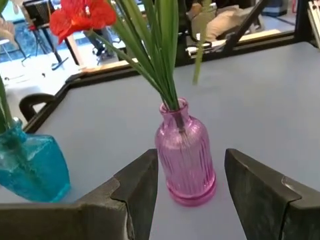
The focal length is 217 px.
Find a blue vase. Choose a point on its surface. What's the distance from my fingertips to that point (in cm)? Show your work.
Where the fingertips would meet: pixel (191, 160), depth ~ 11.0 cm
Blue vase: pixel (23, 163), depth ~ 26.3 cm
Forward = object depth - fingertip depth = 26.3 - 11.0 = 15.3 cm
Right of the fingertips ~ -19.3 cm
Down from the fingertips ~ 3.2 cm
Distance = sqrt(forward**2 + right**2 + down**2) = sqrt(15.3**2 + (-19.3)**2 + 3.2**2) = 24.8 cm
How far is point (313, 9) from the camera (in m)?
0.574
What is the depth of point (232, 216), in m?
0.251
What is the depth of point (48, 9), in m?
3.269
